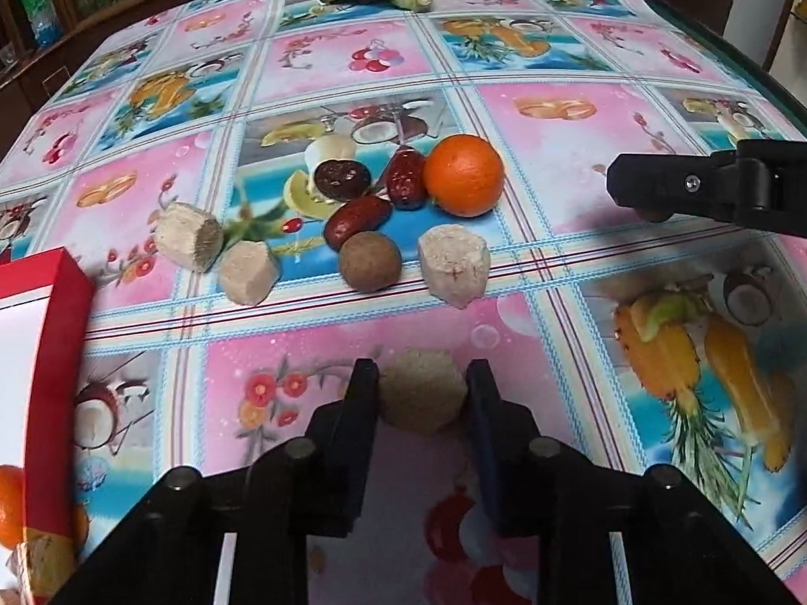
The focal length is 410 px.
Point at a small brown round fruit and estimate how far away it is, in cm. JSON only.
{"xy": [369, 258], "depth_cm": 13.9}
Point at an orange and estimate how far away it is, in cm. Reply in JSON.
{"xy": [464, 165], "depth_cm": 15.1}
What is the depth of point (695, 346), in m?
0.13
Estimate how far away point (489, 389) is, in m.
0.10
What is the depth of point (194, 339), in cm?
13.9
